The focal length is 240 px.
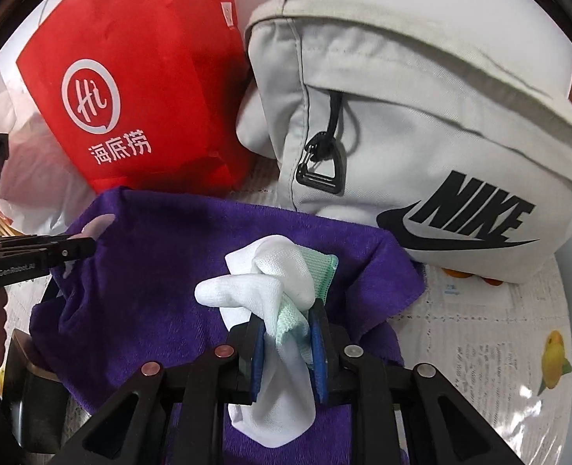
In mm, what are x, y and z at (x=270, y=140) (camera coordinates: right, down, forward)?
(-12, -71, 176)

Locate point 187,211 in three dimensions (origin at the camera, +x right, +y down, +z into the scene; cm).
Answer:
(-9.0, -2.0, 20.8)

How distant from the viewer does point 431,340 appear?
14.6 cm

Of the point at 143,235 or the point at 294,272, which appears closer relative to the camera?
the point at 294,272

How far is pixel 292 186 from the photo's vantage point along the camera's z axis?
17.3cm

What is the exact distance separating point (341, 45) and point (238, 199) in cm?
18.6

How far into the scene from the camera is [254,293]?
0.098 m

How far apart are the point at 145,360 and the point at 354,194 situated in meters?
0.201

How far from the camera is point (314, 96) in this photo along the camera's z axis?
129mm

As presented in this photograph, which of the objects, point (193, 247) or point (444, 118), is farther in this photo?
point (193, 247)

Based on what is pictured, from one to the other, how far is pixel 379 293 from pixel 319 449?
0.107 meters

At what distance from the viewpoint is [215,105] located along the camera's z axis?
6.77 inches

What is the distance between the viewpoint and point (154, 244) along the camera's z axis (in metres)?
0.215

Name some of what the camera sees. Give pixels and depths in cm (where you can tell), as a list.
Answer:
- clear-covered tablecloth (490, 349)
- light grey Nike bag (420, 135): 10.8 cm

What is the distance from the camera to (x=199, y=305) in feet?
0.579

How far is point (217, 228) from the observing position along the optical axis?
206 millimetres

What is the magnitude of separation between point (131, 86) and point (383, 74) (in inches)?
7.09

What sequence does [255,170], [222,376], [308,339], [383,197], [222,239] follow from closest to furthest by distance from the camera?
[222,376] < [308,339] < [383,197] < [222,239] < [255,170]
